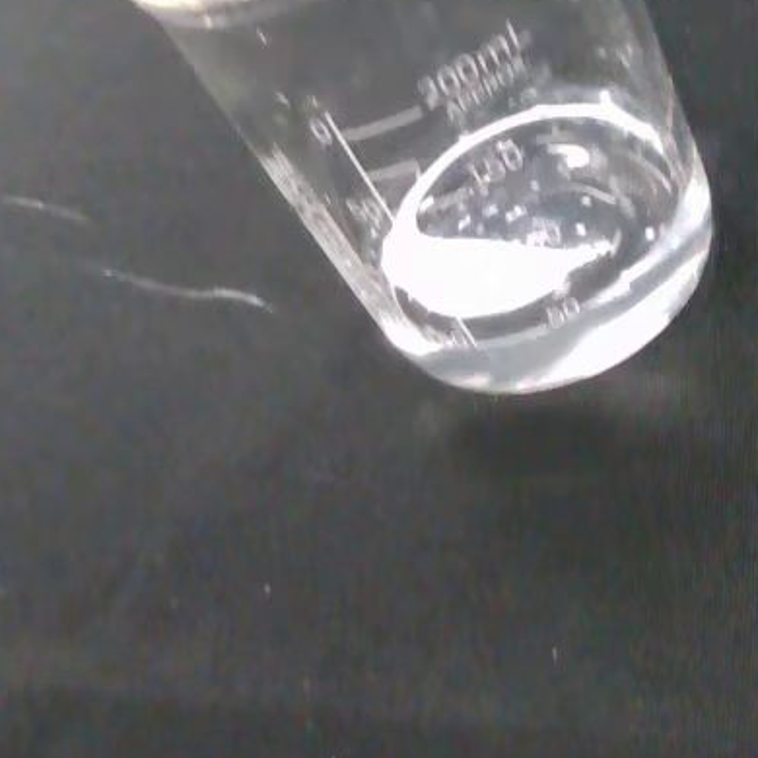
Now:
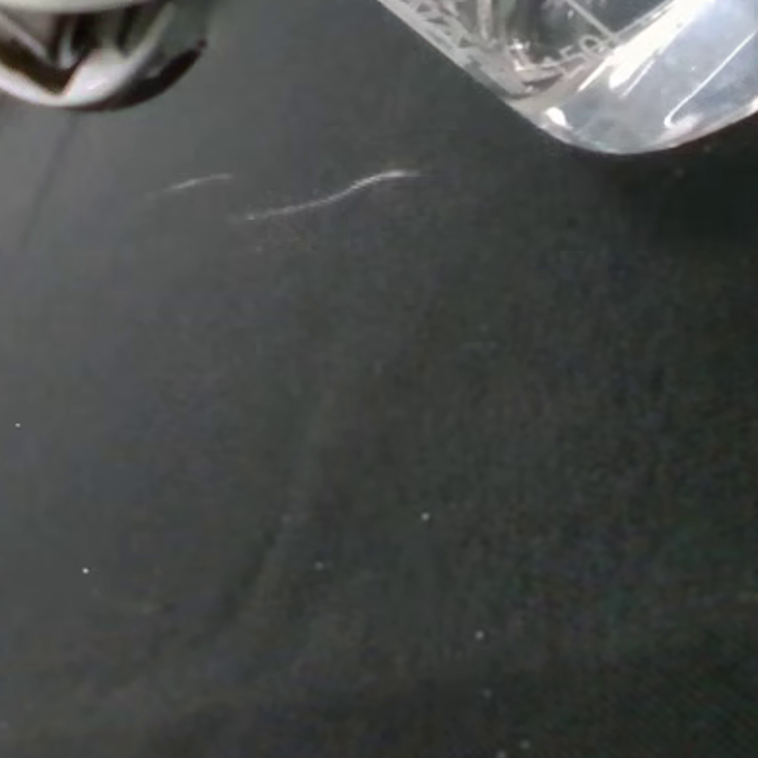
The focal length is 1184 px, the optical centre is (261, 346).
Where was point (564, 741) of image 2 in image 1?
out of view
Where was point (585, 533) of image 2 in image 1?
[388, 635]
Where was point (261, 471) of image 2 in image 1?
[118, 508]
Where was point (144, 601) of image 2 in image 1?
out of view
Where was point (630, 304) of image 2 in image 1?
[434, 488]
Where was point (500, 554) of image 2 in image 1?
[326, 633]
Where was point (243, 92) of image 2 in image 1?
[97, 139]
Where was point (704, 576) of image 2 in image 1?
[462, 684]
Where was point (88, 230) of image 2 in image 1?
out of view
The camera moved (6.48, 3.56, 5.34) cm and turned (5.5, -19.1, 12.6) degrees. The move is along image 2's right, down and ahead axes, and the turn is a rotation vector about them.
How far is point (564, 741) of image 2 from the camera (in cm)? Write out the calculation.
In image 1: out of view, so can't triangulate
Estimated depth ≈ 11.6 cm
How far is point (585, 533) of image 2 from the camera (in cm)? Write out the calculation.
In image 1: (388, 635)
Lens distortion: small
With the camera's turn undone = (388, 635) rotated by (-5.5, 19.1, -12.6) degrees = (912, 711)
Parallax in x = 912 - 585 = 327 px
Pixels from centre = 912 - 261 = 651 px
Depth = (focal length × move right - pixels from centre × move ahead) / parallax = (1184 × 6.48 - 651 × 5.34) / 327 = (7672.32 - 3476.34) / 327 = 4195.98 / 327 = 12.8 cm
